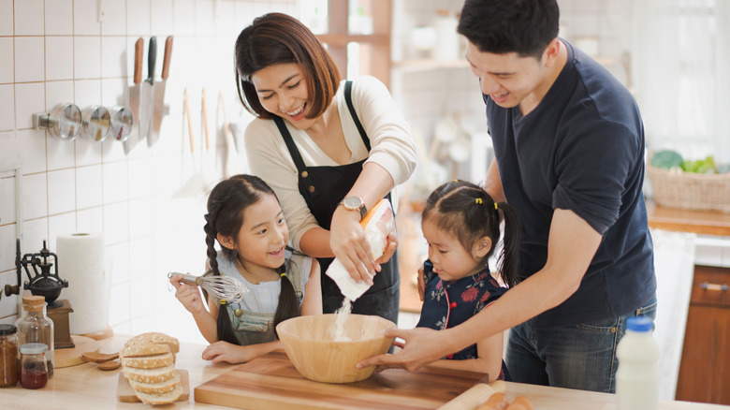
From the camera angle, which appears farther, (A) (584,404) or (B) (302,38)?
(B) (302,38)

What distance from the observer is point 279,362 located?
156 centimetres

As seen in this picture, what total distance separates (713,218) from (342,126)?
202 centimetres

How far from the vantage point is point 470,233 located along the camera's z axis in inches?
63.3

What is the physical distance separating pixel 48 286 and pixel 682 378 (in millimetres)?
2495

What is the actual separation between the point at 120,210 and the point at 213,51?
68 cm

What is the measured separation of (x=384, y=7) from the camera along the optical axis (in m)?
3.65

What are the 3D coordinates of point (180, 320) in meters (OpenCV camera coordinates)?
(-0.60, 0.37, 2.47)

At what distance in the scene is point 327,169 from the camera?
181 centimetres

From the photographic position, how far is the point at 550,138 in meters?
1.43

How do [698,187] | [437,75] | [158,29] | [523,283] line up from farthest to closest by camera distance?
1. [437,75]
2. [698,187]
3. [158,29]
4. [523,283]

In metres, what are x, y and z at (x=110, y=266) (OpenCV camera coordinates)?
(-0.69, 0.17, 2.07)

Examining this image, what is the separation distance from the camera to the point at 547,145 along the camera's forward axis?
1.43 metres

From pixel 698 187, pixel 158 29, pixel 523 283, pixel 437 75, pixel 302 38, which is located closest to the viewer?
pixel 523 283

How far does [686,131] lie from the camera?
12.1 feet

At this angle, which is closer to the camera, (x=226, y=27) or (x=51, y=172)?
(x=51, y=172)

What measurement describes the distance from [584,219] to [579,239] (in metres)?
0.04

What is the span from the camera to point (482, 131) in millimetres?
4164

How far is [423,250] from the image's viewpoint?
12.4ft

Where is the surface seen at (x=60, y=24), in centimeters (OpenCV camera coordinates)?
(-77, -45, 192)

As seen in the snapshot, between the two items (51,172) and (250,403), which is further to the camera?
(51,172)

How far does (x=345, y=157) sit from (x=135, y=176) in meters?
0.73

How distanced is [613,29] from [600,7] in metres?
0.14
